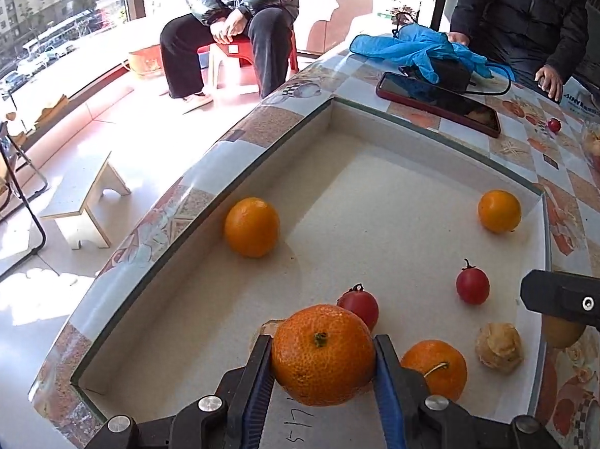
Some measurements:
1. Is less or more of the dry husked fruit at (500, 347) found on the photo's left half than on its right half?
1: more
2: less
2
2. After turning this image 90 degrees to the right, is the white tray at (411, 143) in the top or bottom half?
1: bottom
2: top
1
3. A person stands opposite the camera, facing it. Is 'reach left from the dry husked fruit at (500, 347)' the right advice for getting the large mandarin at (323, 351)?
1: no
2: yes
1
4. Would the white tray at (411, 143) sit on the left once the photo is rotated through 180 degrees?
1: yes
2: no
1
